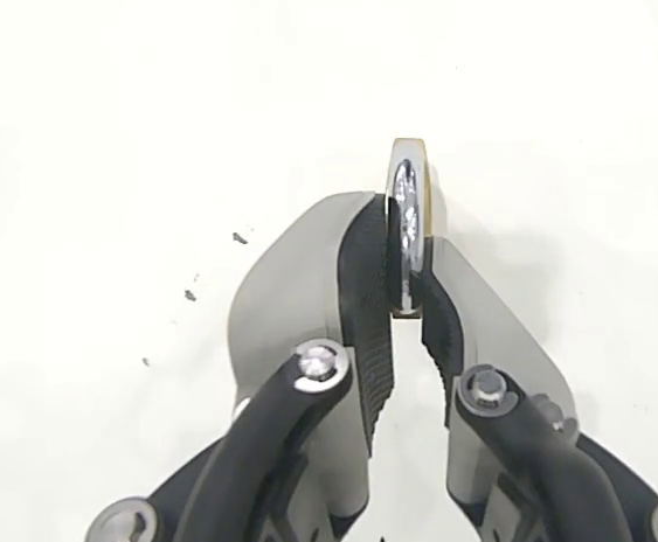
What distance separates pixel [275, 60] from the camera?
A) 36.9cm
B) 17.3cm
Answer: B)
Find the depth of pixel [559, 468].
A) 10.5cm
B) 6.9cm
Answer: B)
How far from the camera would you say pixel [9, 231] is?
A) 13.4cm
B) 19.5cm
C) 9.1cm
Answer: B)
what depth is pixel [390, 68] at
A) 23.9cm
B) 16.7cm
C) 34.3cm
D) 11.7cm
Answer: B)
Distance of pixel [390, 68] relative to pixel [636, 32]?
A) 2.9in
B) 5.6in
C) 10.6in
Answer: A)
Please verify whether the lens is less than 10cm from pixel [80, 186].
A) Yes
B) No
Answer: B)
